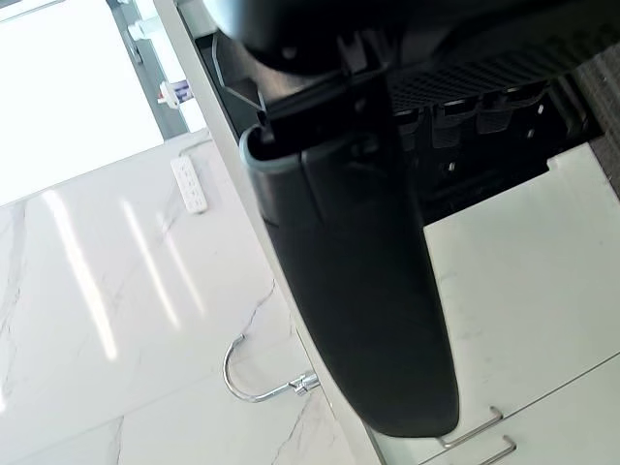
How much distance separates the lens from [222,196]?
866 mm

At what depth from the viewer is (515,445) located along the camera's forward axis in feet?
2.119

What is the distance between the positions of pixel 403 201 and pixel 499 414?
826 mm

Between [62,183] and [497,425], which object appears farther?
[62,183]

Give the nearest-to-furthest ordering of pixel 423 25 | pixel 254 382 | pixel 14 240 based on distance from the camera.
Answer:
pixel 423 25 → pixel 254 382 → pixel 14 240

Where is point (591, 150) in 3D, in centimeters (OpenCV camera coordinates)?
(63.1, -19.8, 66.5)

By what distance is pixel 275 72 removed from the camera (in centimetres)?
4.7

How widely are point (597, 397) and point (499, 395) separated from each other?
0.997 feet

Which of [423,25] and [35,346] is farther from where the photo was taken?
[35,346]

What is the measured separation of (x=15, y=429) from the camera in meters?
0.762

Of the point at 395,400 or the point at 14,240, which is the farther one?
the point at 14,240

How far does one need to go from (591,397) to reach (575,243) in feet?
1.300

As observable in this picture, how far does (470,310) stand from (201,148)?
866mm

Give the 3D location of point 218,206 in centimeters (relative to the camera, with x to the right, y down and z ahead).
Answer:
(-29.8, -9.0, 88.3)

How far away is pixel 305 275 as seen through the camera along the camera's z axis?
0.056m

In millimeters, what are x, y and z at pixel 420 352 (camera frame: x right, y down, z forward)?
(22, 25, 62)

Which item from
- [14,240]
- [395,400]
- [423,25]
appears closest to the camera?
[423,25]

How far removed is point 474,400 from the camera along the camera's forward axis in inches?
25.38

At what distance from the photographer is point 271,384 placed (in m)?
0.602

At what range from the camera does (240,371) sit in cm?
67.0

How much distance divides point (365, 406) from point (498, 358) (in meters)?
0.781

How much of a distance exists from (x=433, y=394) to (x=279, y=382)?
1.918 ft

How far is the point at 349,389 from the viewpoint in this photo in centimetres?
6.8
